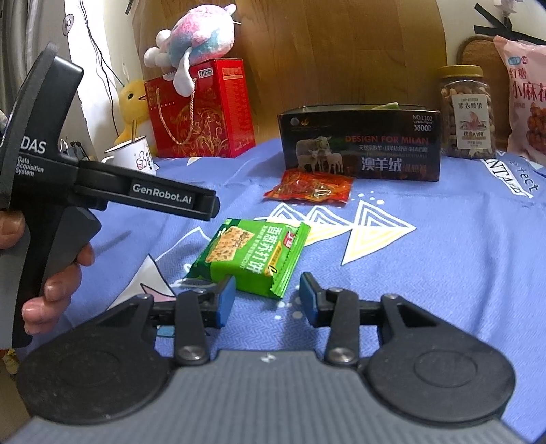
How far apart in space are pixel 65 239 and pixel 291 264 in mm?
156

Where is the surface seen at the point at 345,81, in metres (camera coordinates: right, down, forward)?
(0.151, -0.270, 0.422)

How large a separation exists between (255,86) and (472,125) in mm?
433

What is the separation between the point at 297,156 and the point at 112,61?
0.745 metres

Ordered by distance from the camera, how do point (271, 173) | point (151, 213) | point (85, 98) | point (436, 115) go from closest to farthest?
point (436, 115) < point (151, 213) < point (271, 173) < point (85, 98)

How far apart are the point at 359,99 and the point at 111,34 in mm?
777

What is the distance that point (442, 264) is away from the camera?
0.479 ft

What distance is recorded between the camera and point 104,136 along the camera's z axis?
656mm

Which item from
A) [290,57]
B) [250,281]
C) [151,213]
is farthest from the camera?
[290,57]

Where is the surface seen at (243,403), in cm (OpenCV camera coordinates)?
(-0.5, 3.6, 4.1)

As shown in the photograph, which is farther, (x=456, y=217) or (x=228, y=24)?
(x=228, y=24)

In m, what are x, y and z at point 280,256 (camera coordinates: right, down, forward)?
(0.009, 0.024, 0.172)

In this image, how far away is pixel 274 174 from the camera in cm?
33.5

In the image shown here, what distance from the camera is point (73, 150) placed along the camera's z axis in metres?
0.591

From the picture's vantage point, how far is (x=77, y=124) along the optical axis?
1.967 feet

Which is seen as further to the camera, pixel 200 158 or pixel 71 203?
pixel 200 158

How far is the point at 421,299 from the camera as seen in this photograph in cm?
13.0

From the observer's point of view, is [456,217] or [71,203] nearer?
[71,203]

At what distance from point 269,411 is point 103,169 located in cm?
13.2

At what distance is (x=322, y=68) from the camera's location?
0.424 m

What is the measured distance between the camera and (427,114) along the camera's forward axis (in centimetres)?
22.3

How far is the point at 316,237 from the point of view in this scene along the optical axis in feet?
0.684
